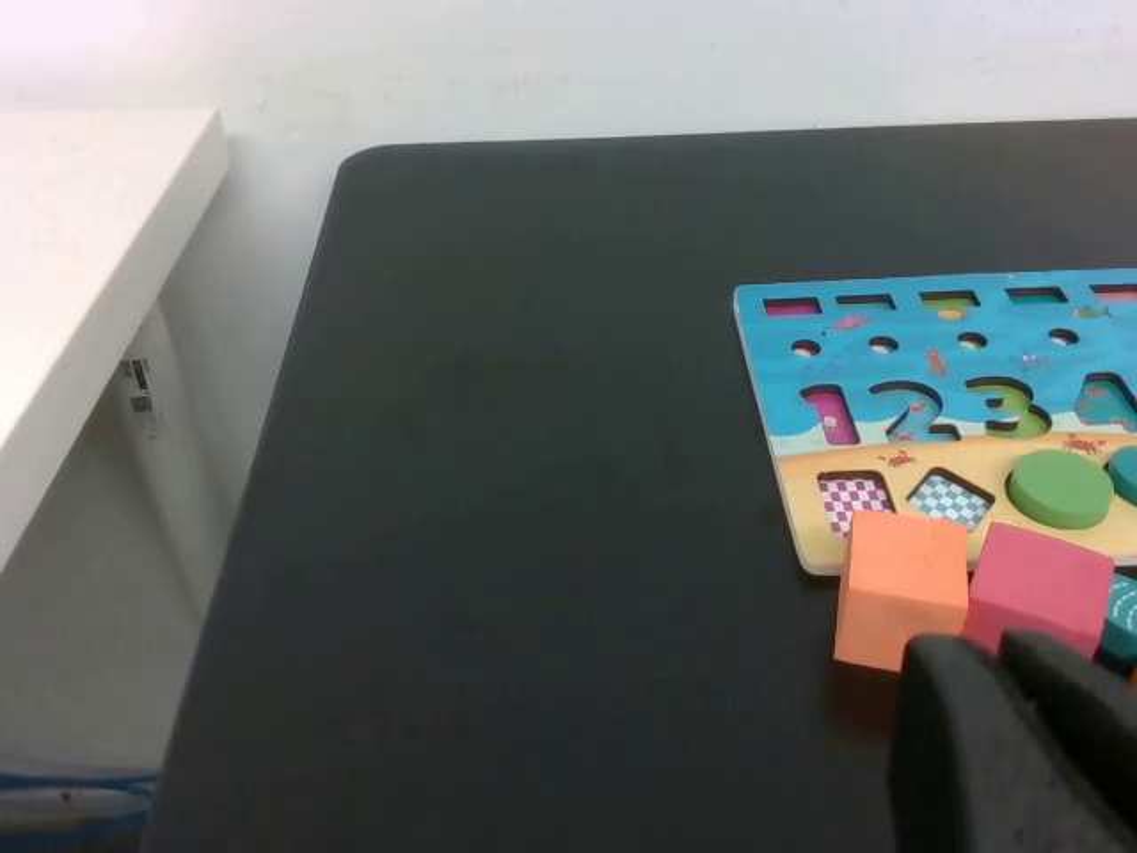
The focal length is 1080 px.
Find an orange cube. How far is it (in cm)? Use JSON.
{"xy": [906, 560], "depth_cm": 33.6}
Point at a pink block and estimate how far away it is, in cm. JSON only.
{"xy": [1036, 581], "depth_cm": 32.6}
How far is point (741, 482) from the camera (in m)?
0.410
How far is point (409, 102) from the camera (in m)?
0.636
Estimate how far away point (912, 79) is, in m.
0.641
